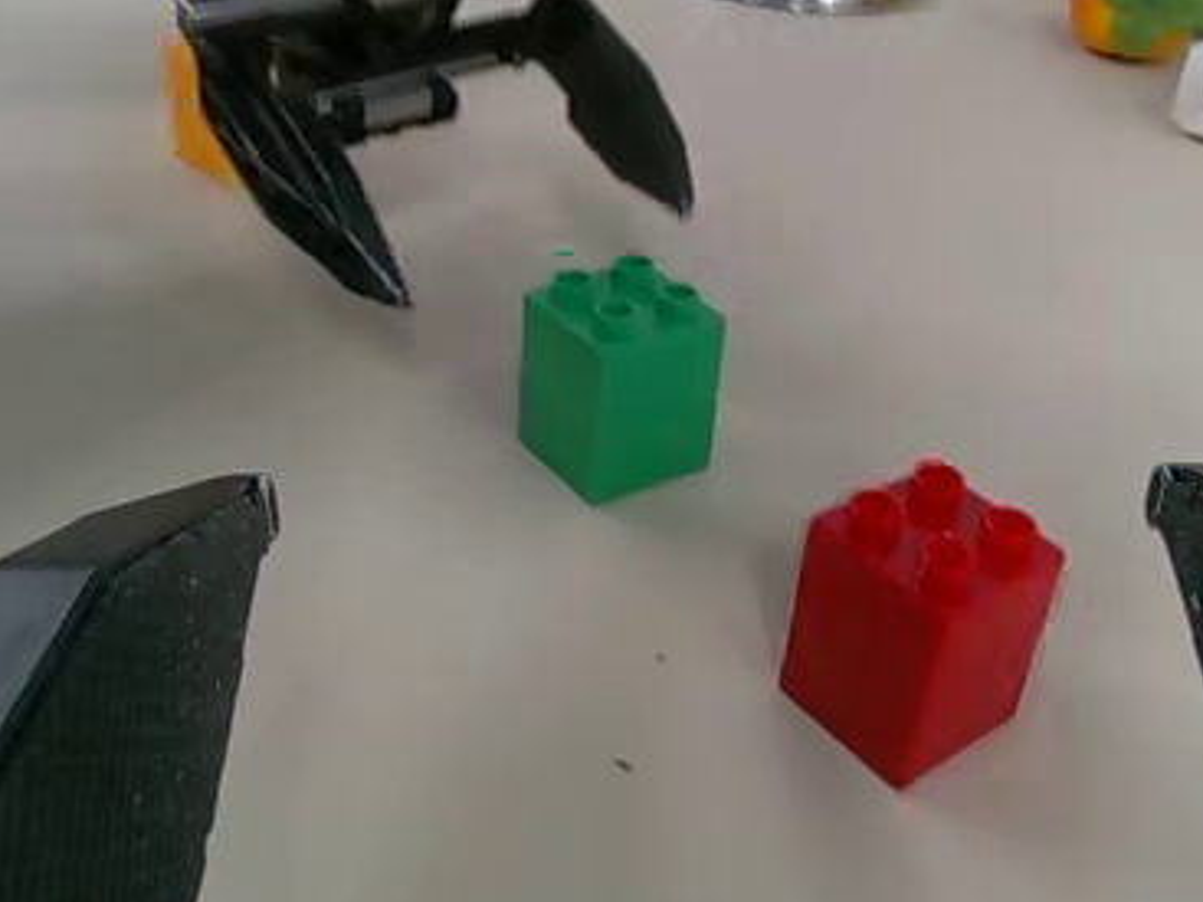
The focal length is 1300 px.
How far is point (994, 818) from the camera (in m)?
0.21
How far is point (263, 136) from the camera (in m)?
0.31
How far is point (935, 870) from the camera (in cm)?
20.0
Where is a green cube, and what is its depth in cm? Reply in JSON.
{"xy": [624, 346], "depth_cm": 26.2}
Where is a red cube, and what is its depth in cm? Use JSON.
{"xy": [929, 585], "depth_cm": 20.1}
